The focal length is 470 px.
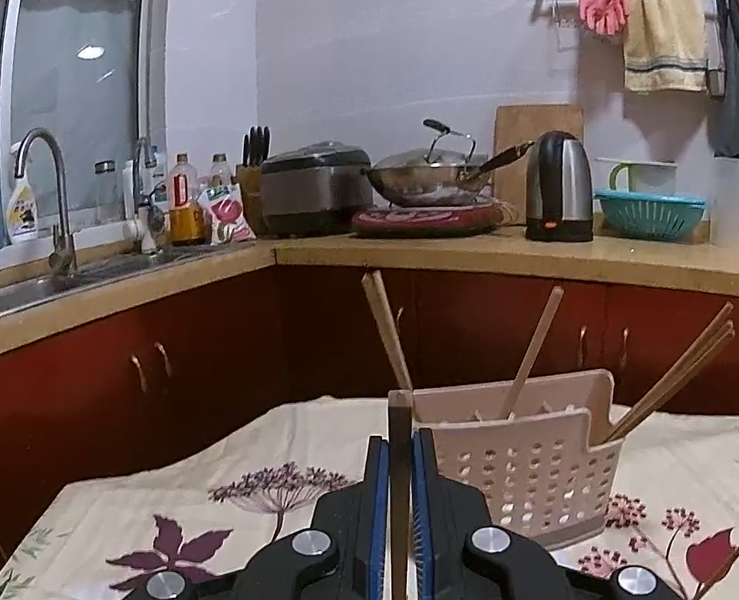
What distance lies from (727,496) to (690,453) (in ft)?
0.306

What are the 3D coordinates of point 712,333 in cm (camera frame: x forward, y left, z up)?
(28.4, -25.6, -2.1)

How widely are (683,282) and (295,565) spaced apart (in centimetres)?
77.2

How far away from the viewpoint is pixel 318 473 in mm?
531

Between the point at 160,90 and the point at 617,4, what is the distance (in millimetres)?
1415

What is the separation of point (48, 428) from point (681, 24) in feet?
5.328

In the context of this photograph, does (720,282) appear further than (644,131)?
No

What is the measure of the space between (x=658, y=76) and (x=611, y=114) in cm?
20.1

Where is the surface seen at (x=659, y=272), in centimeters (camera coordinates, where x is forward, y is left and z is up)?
(65.6, -46.6, 5.1)

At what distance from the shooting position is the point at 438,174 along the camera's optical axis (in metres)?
1.046

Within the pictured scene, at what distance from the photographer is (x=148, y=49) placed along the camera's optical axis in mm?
1365

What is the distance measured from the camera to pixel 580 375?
15.16 inches

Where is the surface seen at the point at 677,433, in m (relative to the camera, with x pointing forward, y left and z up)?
(0.514, -0.413, -0.175)

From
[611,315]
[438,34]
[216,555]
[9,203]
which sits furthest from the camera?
[438,34]

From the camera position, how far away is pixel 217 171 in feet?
4.367

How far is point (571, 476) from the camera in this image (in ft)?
1.108

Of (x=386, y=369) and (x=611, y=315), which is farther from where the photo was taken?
(x=386, y=369)

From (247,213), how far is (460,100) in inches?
28.25

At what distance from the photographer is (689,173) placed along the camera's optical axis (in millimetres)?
1028

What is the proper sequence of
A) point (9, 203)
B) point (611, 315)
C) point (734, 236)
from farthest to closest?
point (9, 203), point (734, 236), point (611, 315)

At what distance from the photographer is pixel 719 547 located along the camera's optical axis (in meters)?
0.301

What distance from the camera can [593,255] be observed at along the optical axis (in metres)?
0.734

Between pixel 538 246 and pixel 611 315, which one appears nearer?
pixel 611 315
